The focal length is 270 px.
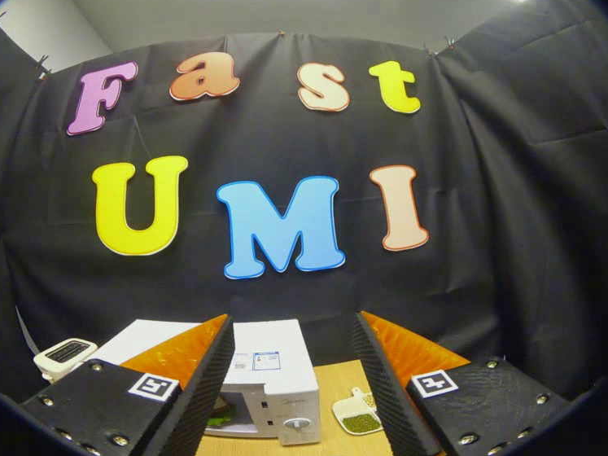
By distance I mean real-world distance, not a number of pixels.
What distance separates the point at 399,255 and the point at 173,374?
0.781 metres

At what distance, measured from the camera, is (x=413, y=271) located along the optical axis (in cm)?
78.2

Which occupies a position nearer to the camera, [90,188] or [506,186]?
[90,188]

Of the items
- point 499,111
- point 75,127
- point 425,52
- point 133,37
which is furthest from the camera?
point 133,37

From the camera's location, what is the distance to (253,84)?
69.6cm

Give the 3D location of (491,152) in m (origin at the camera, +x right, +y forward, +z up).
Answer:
(0.688, 0.731, 0.290)

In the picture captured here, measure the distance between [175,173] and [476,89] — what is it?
111.7cm

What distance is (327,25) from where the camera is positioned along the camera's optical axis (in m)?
1.469

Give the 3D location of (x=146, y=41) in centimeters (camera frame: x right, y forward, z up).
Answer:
(-131.4, 132.4, 174.4)

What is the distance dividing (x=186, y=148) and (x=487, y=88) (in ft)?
3.556

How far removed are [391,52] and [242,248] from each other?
1051 millimetres

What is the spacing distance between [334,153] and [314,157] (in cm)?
6.5

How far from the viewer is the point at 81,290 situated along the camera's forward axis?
557 millimetres

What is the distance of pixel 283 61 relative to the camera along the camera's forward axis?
2.376 feet

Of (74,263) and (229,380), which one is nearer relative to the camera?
(229,380)

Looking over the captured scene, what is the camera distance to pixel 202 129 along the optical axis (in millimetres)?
649

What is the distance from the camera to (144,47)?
0.593 meters

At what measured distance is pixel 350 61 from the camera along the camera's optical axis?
0.780 meters

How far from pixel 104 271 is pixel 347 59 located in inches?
45.69

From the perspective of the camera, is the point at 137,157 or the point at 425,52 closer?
the point at 137,157

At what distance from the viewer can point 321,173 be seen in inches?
29.49

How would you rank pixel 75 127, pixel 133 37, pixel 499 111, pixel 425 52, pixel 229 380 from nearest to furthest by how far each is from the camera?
pixel 229 380, pixel 75 127, pixel 499 111, pixel 425 52, pixel 133 37

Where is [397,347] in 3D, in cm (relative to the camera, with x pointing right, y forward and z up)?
(4.6, 10.9, -6.6)
